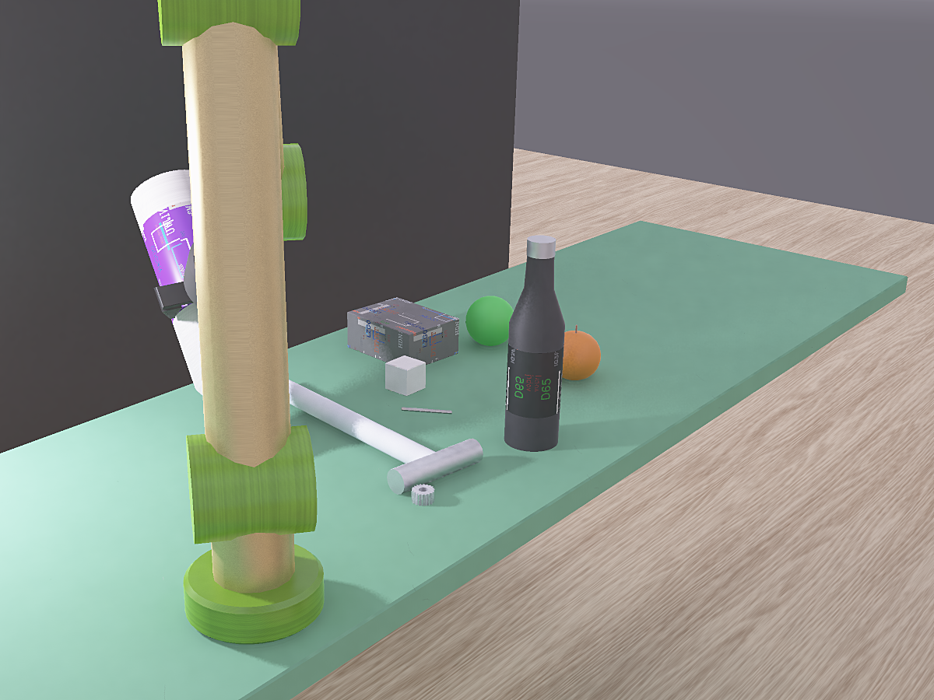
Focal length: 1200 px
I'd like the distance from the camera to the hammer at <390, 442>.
Maybe 1.27 m.
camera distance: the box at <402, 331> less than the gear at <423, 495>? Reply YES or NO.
NO
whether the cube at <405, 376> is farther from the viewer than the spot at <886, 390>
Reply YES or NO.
NO
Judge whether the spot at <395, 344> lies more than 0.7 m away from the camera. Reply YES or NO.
YES
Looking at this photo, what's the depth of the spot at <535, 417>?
1.29 m or so.
